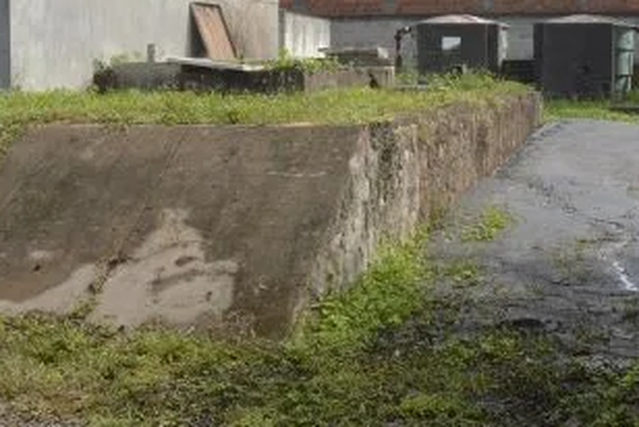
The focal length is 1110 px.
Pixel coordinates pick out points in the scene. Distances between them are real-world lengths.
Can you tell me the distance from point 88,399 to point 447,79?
1050 cm

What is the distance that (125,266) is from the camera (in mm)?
4961

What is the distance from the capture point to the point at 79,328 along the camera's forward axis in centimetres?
462

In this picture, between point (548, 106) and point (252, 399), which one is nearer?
point (252, 399)

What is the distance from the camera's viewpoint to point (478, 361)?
4296 millimetres

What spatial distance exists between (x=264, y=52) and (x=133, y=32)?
3.82 meters

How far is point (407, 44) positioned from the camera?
99.9 ft

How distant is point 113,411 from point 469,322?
1.78 meters

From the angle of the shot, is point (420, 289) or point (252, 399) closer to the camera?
point (252, 399)

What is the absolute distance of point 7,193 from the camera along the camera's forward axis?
18.4 ft

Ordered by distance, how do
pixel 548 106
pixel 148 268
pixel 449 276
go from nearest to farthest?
pixel 148 268
pixel 449 276
pixel 548 106

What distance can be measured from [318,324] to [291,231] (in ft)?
1.67

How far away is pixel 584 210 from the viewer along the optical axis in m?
8.16

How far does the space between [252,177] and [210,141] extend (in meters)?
0.49

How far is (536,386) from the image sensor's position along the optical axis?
3.96m

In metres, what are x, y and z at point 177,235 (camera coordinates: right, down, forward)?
(-0.63, 0.10, 5.10)

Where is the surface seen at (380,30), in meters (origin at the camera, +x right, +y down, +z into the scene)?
(1.73, -5.19, 31.16)

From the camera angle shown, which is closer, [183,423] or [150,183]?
[183,423]

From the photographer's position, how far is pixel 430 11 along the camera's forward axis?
105 feet

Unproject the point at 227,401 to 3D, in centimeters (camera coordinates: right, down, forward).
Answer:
(-31, 63, 385)

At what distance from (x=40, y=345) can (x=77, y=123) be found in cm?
214

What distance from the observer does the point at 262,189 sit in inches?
209

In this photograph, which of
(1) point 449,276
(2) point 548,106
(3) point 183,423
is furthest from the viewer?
(2) point 548,106
